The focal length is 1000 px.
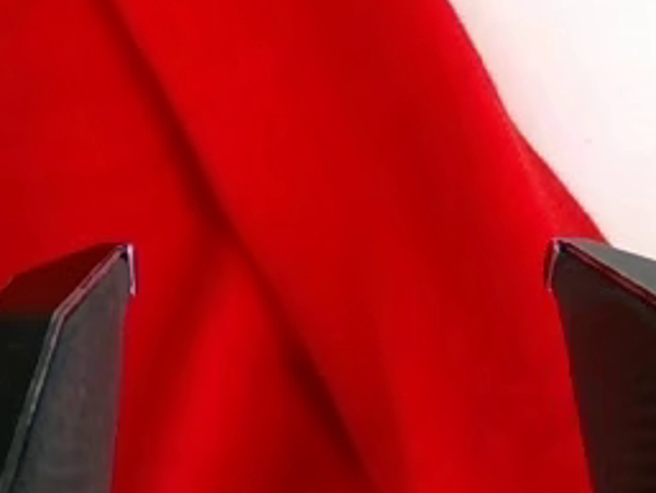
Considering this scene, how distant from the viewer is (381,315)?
14.1 cm

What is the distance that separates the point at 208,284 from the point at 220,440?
0.022 meters

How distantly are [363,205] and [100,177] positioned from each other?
0.041 m

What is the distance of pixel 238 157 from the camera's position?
0.499 ft

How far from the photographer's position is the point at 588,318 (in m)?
0.091

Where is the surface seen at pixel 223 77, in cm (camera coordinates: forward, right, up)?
(16.1, -1.7, 2.7)

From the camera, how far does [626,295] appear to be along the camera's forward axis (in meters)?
0.081

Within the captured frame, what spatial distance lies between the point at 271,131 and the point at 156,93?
24 millimetres

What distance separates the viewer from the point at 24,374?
0.227 feet

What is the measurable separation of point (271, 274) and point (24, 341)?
7.3cm

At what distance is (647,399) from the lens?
3.05 inches

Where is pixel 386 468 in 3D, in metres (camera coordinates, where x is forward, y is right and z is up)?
(0.136, 0.008, -0.029)

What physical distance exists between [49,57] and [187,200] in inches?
1.55

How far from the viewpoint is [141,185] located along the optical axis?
0.503ft

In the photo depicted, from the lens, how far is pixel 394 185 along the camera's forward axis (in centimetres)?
14.7

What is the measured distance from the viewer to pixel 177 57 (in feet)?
0.542

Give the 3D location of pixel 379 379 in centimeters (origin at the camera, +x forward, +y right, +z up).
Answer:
(14.0, 0.7, -1.8)
